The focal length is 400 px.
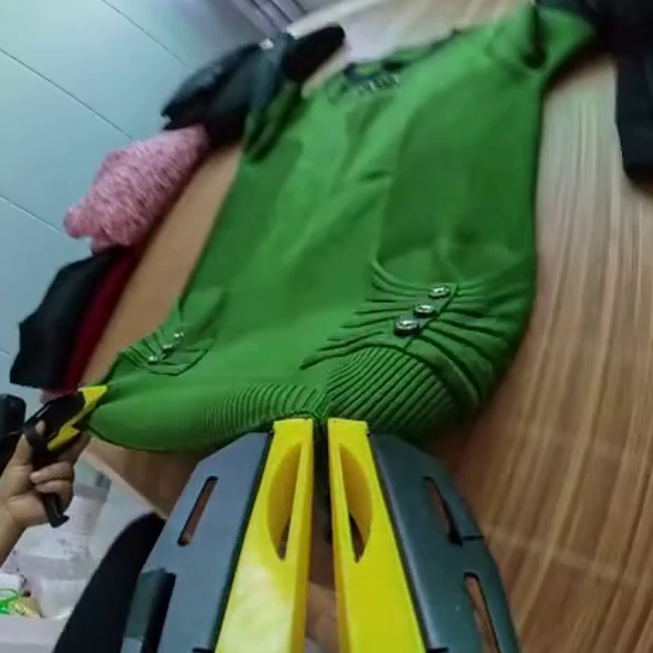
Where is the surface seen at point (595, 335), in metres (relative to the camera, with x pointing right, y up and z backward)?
(0.205, 0.005, -0.265)

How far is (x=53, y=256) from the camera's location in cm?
158.1

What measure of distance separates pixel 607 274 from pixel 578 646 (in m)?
0.280

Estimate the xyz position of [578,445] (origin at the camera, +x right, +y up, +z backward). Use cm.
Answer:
(17.4, -7.2, -22.9)

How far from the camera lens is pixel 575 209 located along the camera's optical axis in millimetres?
334

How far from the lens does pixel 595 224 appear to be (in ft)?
1.033

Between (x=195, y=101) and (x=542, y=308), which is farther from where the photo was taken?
(x=195, y=101)

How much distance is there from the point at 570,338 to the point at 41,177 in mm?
2049

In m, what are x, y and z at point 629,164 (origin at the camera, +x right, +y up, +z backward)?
(0.282, 0.177, -0.310)

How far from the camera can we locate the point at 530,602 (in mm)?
186

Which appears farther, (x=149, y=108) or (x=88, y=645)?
(x=149, y=108)

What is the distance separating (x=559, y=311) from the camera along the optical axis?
0.293 meters

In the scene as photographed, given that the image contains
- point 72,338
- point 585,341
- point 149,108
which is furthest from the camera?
point 149,108

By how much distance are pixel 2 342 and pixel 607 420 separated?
197.3cm

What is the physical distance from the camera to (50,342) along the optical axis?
83.3 cm

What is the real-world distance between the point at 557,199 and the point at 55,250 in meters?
1.915

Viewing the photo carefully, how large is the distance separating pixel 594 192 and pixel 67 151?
6.713ft

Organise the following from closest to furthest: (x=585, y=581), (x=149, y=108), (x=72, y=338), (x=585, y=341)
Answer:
(x=585, y=581)
(x=585, y=341)
(x=72, y=338)
(x=149, y=108)

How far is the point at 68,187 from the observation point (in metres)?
1.617

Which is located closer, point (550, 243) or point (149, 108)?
point (550, 243)

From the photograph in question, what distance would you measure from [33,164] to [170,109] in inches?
36.37

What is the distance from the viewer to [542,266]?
32.2 cm

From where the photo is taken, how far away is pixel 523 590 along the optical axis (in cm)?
19.4
